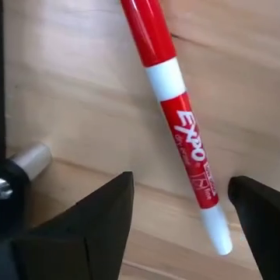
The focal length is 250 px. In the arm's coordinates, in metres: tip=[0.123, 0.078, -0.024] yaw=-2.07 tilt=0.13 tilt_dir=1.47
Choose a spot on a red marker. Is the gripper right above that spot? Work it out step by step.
Red marker: at (176, 117)
Where the gripper would land: (190, 186)
Offset right in the image ≈ -0.005 m
Offset up in the image ≈ 0.036 m
Image right, in the arm's axes = (cos(yaw), sin(yaw)) = (cos(-2.07), sin(-2.07)) = (-0.479, -0.878)
Image up, in the arm's axes = (-sin(yaw), cos(yaw)) = (0.878, -0.479)
Move = offset right * image right + offset up * image up = -0.005 * (-0.479, -0.878) + 0.036 * (0.878, -0.479) = (0.034, -0.013) m
New position = tip + move = (0.123, 0.078) + (0.034, -0.013) = (0.157, 0.065) m
Length of the move = sqrt(0.034^2 + (-0.013)^2) = 0.036 m
Lined up (within 0.02 m)? 0.036 >= 0.02, so no
